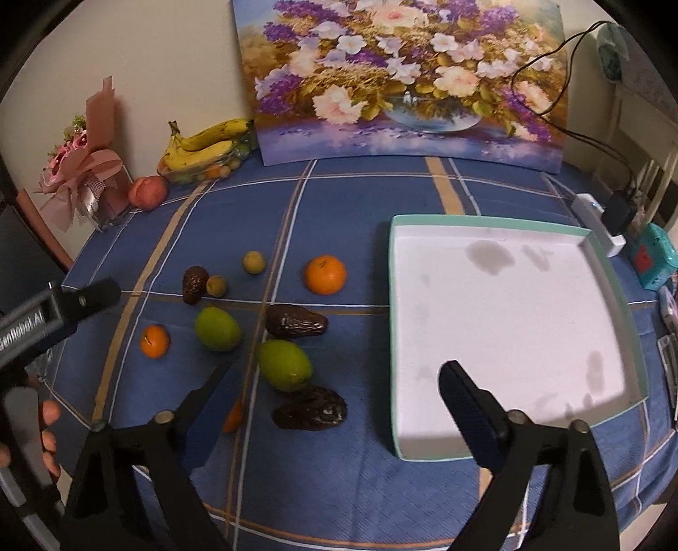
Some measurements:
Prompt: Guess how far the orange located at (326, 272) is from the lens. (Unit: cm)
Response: 23.6 centimetres

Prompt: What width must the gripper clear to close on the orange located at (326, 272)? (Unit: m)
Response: 0.039 metres

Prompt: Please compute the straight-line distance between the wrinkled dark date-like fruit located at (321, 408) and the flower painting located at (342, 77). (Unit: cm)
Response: 44.3 centimetres

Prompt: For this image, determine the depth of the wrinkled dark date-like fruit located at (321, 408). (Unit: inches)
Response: 6.5 inches

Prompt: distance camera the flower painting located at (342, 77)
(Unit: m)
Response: 0.310 metres

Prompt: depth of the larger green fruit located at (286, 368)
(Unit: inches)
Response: 7.4 inches

